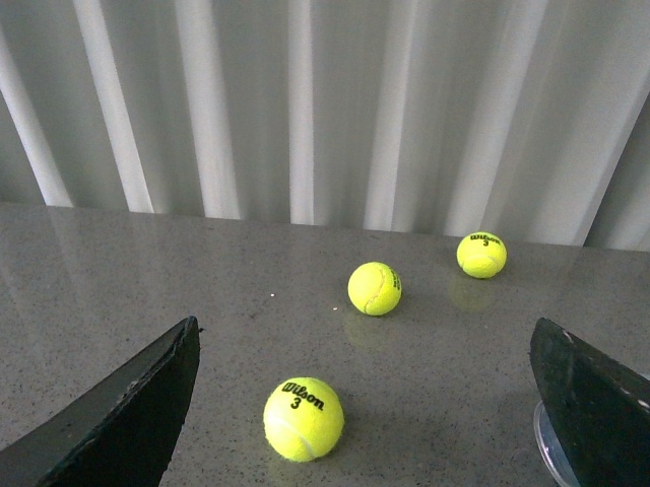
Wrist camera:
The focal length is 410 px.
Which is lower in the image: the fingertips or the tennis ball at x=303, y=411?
the tennis ball at x=303, y=411
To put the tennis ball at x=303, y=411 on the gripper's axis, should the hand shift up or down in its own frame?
down
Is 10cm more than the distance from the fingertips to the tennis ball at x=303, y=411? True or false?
false
